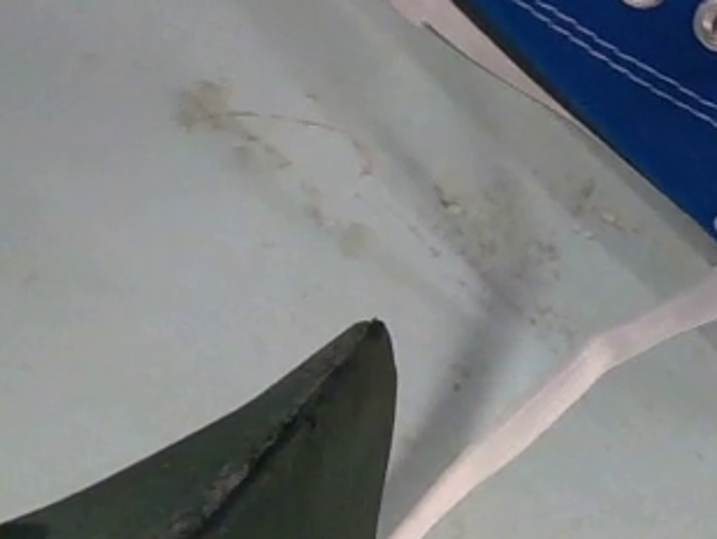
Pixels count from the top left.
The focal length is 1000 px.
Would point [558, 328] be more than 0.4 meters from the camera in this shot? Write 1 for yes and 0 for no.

0

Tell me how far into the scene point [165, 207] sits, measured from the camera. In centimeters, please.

That's 21.9 centimeters.

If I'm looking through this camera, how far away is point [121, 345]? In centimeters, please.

Depth: 22.0 centimeters.

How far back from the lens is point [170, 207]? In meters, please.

0.219 meters from the camera.

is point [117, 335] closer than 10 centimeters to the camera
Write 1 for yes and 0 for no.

0

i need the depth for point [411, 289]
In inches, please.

About 8.7 inches.

